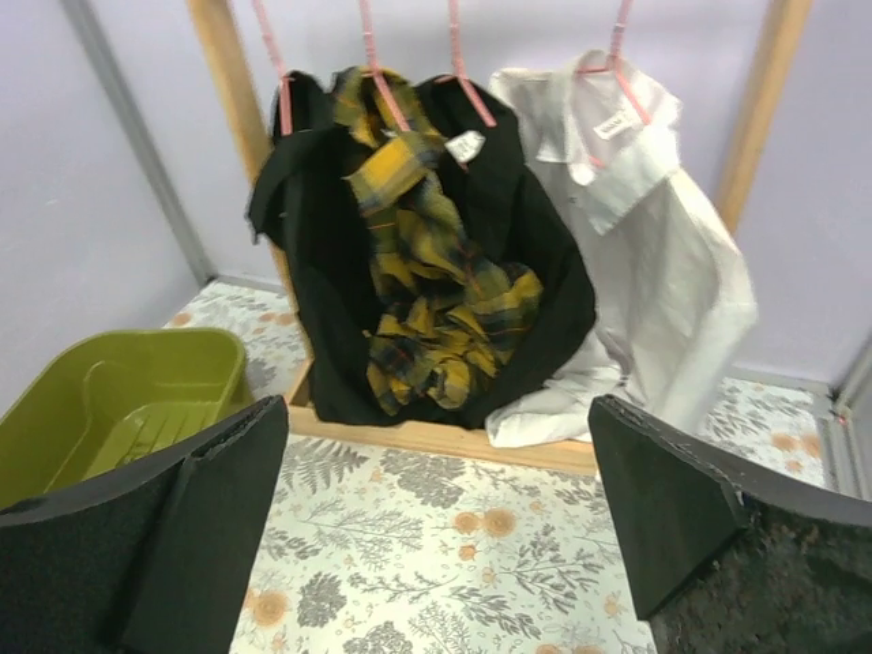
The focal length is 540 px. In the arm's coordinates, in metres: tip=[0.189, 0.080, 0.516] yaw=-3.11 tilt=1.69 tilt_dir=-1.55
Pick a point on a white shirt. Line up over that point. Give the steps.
White shirt: pixel (676, 307)
Going straight down, the gripper lands: below the picture
Error right in the picture ~ 0.204 m
Error up in the picture ~ 0.297 m
Picture right, in the arm's axes = (cos(yaw), sin(yaw)) = (cos(-3.11), sin(-3.11)) = (-1.000, -0.032)
Picture up, in the arm's axes = (-sin(yaw), cos(yaw)) = (0.032, -1.000)
Move = error right * picture right + error up * picture up = 0.204 * (-1.000, -0.032) + 0.297 * (0.032, -1.000) = (-0.194, -0.304) m
Target = tip + move = (0.189, 0.080) + (-0.194, -0.304) = (-0.005, -0.224) m
Distance to move = sqrt((-0.194)**2 + (-0.304)**2) = 0.361 m
Lined up before moving (within 0.02 m)? 0.361 >= 0.02, so no
